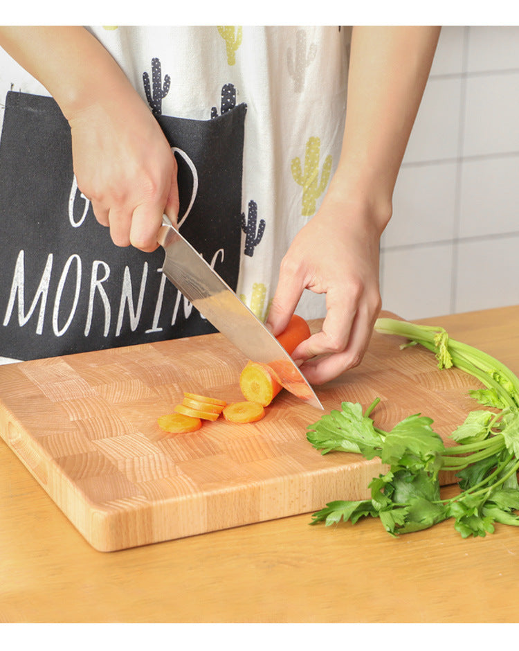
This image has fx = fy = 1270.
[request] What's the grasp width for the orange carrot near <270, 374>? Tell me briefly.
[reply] The real-world width of the orange carrot near <270, 374> is close to 40 millimetres.
